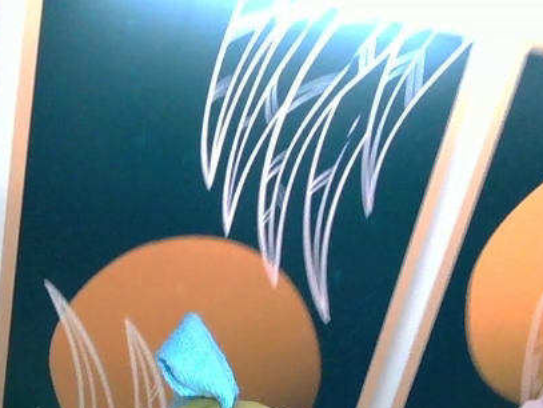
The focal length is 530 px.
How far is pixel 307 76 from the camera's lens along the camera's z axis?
0.392 m

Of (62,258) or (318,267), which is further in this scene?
(318,267)

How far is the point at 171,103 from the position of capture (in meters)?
0.377

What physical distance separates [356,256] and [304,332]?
78mm

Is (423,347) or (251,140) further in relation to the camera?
(423,347)

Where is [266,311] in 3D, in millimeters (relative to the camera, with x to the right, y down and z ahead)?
(-5, 89, 435)

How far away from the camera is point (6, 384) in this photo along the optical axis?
0.406 m

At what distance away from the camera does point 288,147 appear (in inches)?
15.87

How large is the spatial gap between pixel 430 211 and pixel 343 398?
0.180 meters

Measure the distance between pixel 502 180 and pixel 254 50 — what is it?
0.224 m

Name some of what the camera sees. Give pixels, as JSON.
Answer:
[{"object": "shirt", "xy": [196, 370]}]

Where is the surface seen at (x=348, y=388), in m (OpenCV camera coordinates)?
(0.068, 0.164, 0.467)

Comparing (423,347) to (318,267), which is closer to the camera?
(318,267)

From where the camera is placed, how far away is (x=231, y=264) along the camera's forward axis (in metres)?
0.419

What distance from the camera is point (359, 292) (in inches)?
17.56

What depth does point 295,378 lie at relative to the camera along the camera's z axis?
45.5 centimetres

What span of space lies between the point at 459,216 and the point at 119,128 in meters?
0.277

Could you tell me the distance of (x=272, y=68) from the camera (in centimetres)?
38.6
